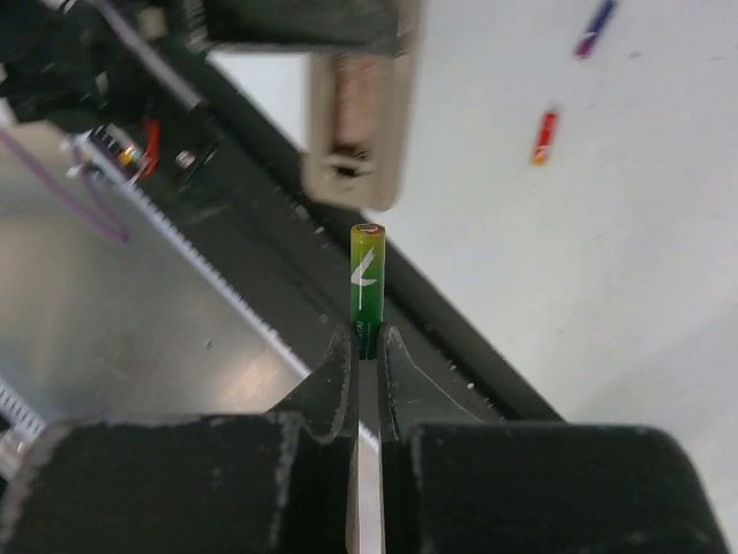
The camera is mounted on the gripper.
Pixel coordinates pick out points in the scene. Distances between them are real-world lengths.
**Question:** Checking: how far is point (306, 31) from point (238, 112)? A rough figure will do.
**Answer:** Approximately 30 centimeters.

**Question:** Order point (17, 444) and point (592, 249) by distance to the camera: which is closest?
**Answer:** Point (592, 249).

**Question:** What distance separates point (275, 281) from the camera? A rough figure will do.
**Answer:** Approximately 47 centimeters.

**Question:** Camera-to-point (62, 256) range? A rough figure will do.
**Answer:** Approximately 53 centimeters.

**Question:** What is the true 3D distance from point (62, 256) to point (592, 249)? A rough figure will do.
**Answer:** Approximately 58 centimeters.

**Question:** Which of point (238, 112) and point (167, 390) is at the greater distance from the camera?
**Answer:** Point (167, 390).

